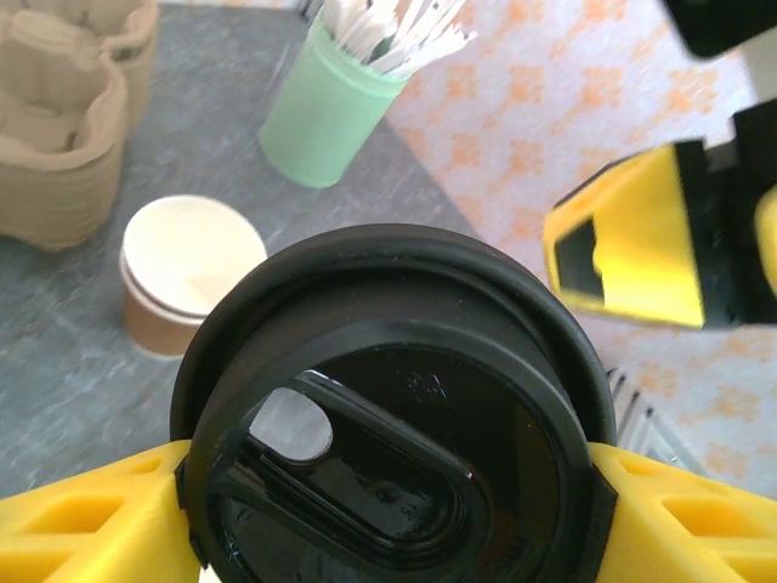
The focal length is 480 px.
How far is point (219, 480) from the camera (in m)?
0.079
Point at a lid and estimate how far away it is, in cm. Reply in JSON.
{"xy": [190, 245], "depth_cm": 30.2}
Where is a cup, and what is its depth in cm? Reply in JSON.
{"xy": [333, 100], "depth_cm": 45.2}
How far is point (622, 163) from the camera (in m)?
0.156
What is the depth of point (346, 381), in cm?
8.1
